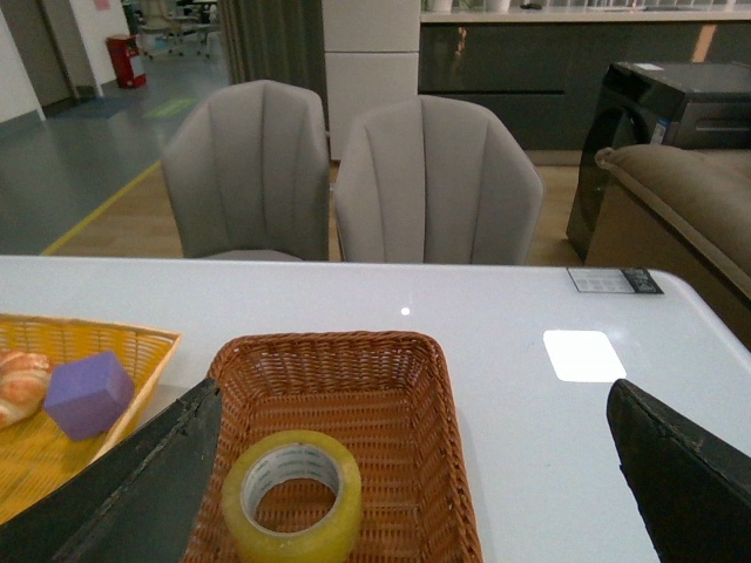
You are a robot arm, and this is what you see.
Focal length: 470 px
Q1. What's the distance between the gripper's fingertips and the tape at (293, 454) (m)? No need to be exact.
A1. 0.34 m

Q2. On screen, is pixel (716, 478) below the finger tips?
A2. yes

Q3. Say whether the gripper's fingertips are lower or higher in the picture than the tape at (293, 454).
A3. higher

